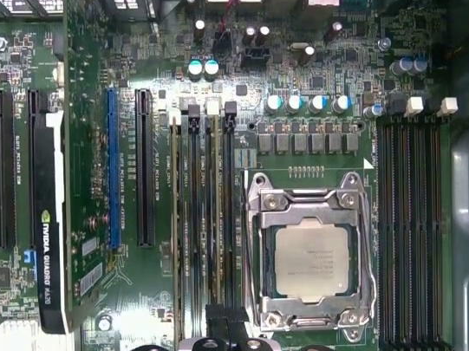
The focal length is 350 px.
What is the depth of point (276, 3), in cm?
18.8
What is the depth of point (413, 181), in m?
0.206
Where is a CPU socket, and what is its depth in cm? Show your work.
Position in the image: (309, 243)
Endpoints: (309, 189), (309, 328)
Size in pixels = 328 − 189 = 139 px
Real size ≈ 8.2 cm
Distance = focal length × real size ÷ size in pixels = 350 × 8.2 ÷ 139 = 20.6 cm
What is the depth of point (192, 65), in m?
0.194
